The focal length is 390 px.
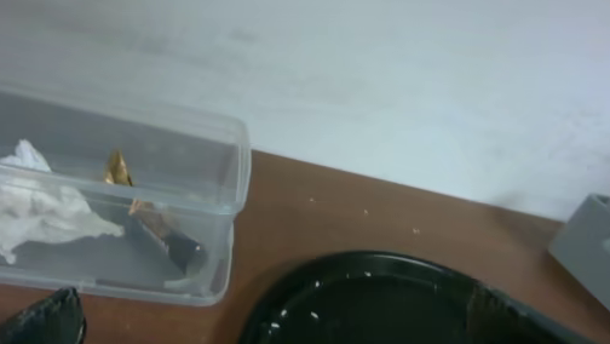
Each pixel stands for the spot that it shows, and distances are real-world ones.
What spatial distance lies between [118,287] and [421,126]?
0.504m

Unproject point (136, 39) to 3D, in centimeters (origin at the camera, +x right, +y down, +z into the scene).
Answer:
(-24.3, -19.0, 54.5)

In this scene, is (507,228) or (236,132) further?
(507,228)

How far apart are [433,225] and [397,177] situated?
0.403 feet

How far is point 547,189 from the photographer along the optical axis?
72.0cm

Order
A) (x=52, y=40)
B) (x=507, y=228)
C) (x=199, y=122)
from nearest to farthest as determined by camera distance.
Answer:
(x=199, y=122) → (x=52, y=40) → (x=507, y=228)

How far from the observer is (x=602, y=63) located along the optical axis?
2.032ft

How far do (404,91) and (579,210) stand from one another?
0.307m

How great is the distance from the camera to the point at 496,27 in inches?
22.87

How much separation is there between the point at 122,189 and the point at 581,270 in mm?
609

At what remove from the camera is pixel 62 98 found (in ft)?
1.318

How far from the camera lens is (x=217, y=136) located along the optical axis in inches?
17.31

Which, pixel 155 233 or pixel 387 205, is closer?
pixel 155 233

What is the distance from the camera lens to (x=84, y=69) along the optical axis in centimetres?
55.8

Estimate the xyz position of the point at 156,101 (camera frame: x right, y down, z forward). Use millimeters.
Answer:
(-229, -109, 589)

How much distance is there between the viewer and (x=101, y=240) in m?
0.301

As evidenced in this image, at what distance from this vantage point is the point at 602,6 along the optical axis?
0.581 metres

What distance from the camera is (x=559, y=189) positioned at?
0.722 meters

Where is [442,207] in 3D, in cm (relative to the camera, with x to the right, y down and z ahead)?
(22.1, 5.8, 65.3)

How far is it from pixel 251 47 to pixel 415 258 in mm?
362

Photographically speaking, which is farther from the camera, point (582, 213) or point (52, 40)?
point (582, 213)

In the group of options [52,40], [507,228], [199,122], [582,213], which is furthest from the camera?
[507,228]

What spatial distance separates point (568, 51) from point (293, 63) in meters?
0.410
